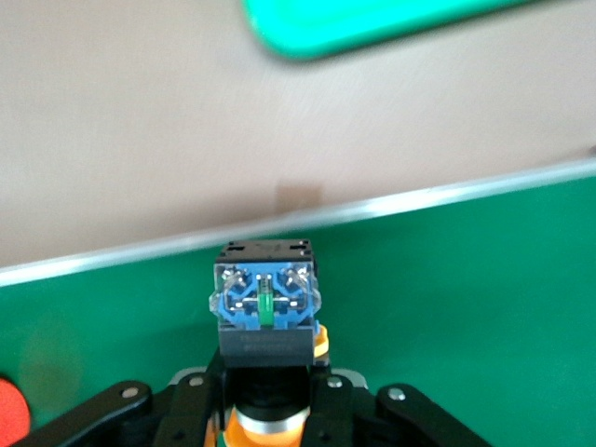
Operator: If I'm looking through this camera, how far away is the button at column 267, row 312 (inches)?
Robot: It's 4.6 inches away.
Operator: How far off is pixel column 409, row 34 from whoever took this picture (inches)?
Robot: About 8.1 inches.
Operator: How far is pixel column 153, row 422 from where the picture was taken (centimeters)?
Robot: Pixel column 153, row 422 sits about 10.5 centimeters away.
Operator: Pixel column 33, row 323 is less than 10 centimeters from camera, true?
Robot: No.
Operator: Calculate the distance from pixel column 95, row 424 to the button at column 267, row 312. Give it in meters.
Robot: They're about 0.055 meters apart.
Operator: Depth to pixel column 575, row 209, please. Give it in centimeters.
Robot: 15.4 centimeters.
